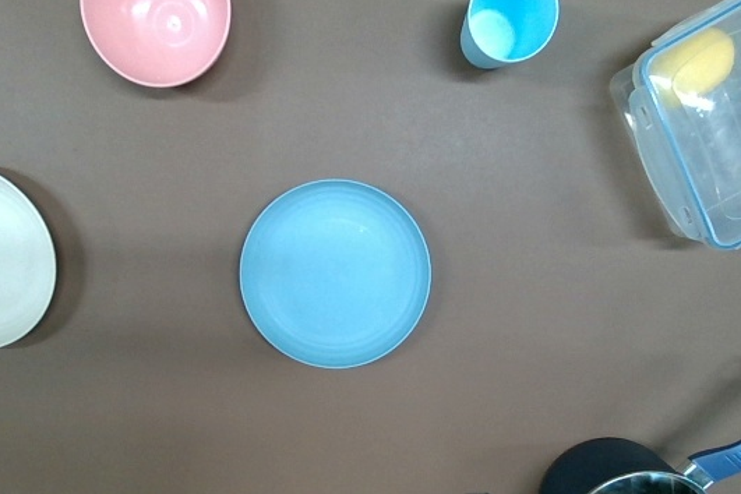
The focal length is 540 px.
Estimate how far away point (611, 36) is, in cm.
53.2
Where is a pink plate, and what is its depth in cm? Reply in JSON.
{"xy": [155, 24], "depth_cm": 52.7}
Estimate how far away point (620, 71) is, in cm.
53.6
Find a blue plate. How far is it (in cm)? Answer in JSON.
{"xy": [335, 258], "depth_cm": 57.0}
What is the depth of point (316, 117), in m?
0.55
